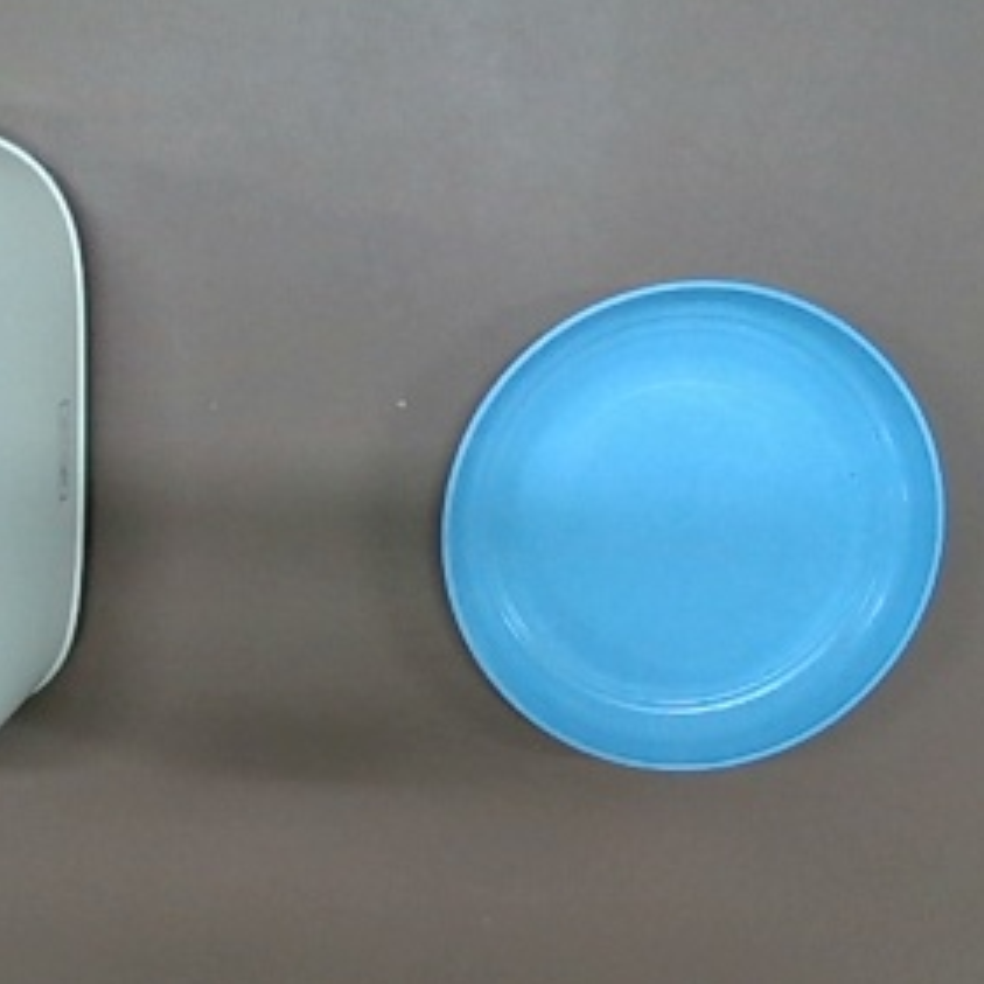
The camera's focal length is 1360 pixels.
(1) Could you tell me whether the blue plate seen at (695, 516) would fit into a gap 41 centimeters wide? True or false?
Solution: True
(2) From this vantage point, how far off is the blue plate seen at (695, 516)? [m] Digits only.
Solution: 0.554
